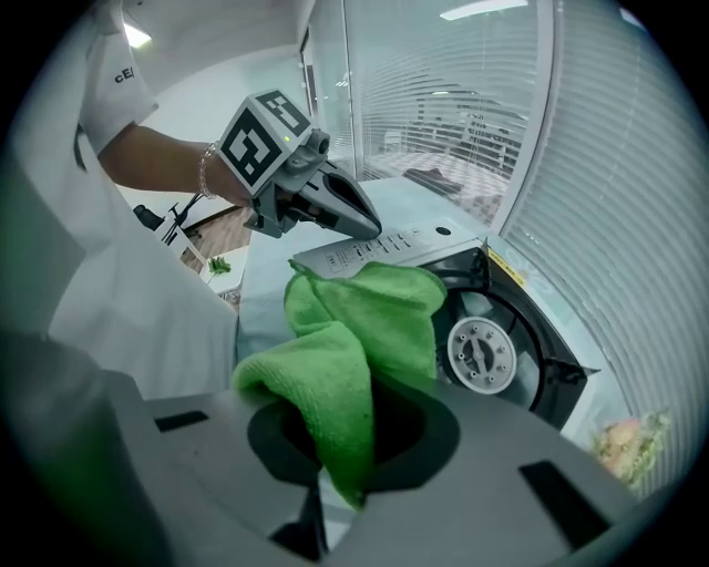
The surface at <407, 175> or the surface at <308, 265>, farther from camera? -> the surface at <407, 175>
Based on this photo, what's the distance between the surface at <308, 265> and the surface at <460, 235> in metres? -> 0.214 m
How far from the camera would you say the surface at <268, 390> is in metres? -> 0.068 m
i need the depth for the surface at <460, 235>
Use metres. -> 0.217 m
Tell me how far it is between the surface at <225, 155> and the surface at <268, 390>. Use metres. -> 0.186 m
